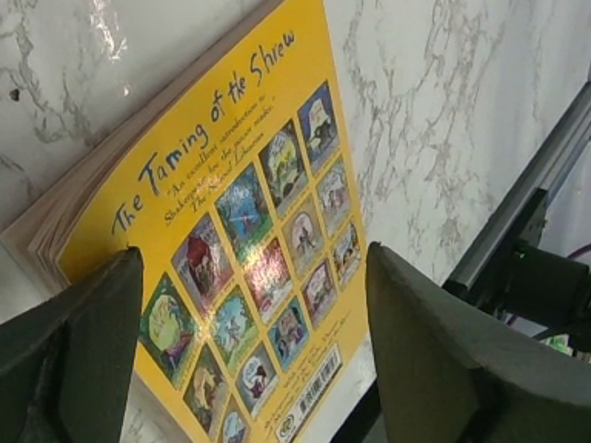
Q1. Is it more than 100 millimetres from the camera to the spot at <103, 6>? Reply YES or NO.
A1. YES

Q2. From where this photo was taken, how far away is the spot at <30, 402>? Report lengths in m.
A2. 0.076

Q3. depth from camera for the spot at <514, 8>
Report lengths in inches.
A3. 15.1

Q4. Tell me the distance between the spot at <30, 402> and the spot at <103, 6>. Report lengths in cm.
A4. 9.8

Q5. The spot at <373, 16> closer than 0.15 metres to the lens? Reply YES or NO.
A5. NO

